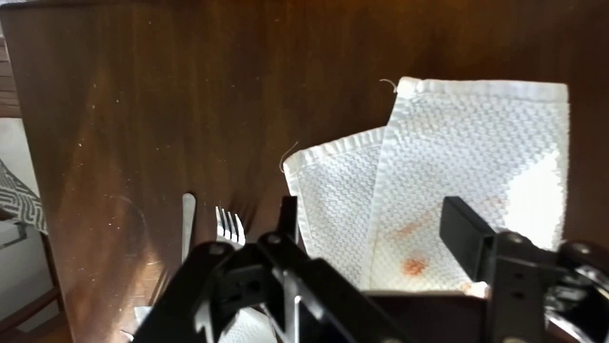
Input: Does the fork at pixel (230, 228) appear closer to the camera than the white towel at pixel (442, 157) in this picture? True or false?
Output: False
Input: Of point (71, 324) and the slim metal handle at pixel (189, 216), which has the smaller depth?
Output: The slim metal handle at pixel (189, 216)
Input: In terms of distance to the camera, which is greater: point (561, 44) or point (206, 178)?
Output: Point (206, 178)
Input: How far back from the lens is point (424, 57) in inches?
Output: ~8.9 in
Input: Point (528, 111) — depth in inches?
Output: ~8.3 in
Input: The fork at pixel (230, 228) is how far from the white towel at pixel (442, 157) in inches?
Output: ~7.3 in
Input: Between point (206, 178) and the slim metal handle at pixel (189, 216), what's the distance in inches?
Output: ~1.8 in
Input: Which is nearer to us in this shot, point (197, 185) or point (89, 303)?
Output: Point (197, 185)
